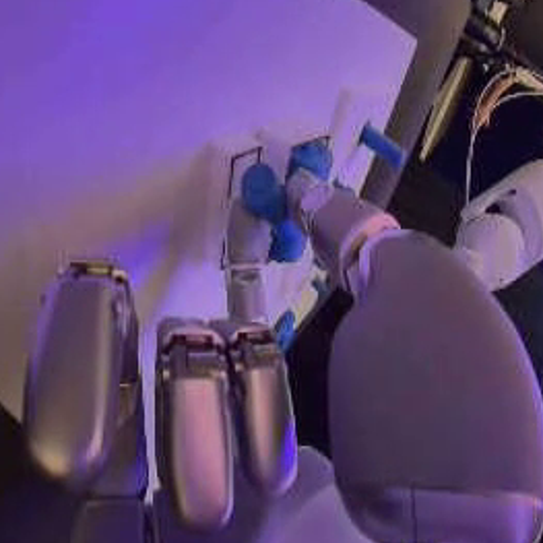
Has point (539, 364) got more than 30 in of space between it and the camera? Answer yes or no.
Yes.
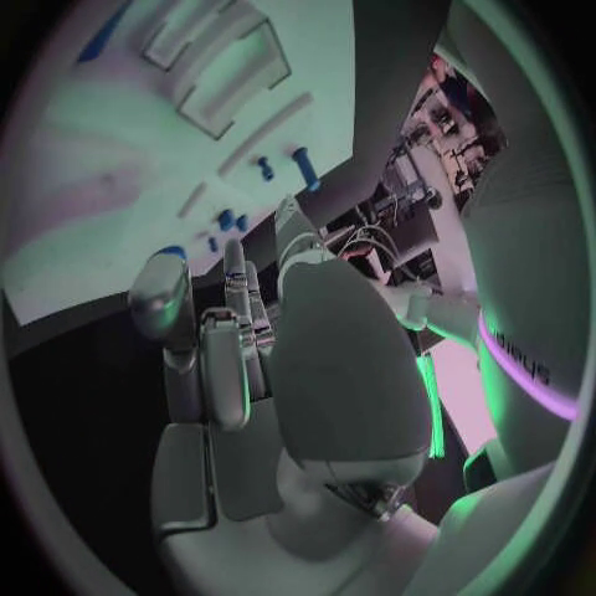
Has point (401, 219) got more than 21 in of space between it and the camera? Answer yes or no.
Yes.
